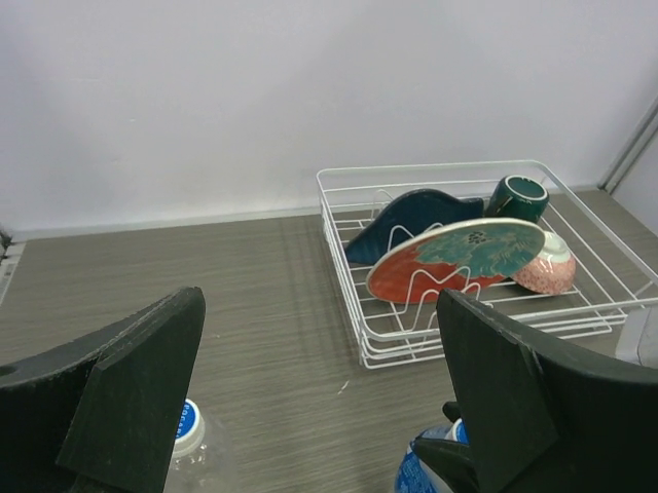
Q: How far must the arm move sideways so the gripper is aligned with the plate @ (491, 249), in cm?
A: It comes to 20.5 cm right.
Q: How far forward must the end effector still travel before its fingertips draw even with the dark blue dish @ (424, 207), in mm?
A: 315 mm more.
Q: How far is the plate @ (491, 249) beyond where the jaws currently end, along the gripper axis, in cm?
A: Approximately 23.3 cm.
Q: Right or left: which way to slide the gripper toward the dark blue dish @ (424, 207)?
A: Should be right.
